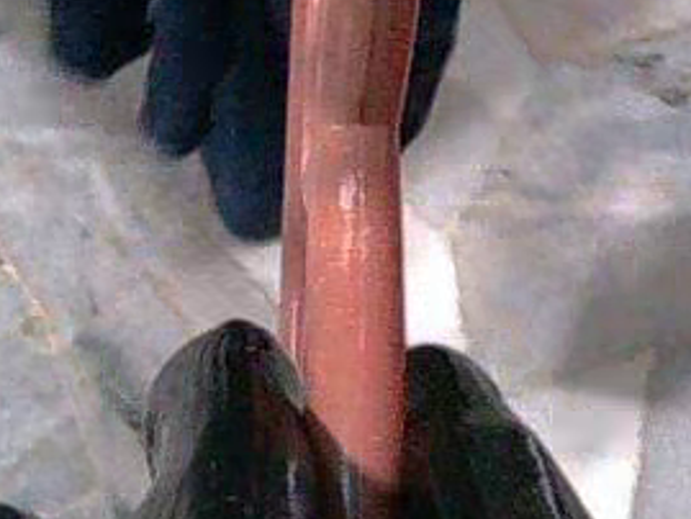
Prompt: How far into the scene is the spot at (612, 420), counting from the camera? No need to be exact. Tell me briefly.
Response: From where the picture was taken, the spot at (612, 420) is about 0.80 metres away.

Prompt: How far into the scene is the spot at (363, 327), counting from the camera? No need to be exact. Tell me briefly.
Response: From where the picture was taken, the spot at (363, 327) is about 0.08 metres away.

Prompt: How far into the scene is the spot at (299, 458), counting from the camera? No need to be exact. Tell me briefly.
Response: From where the picture was taken, the spot at (299, 458) is about 0.07 metres away.

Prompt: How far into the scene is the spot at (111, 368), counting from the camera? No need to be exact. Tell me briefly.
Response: From where the picture was taken, the spot at (111, 368) is about 0.83 metres away.

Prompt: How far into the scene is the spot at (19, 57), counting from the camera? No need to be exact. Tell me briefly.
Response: From where the picture was taken, the spot at (19, 57) is about 1.01 metres away.

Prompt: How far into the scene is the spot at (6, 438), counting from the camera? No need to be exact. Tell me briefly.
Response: From where the picture was taken, the spot at (6, 438) is about 0.80 metres away.

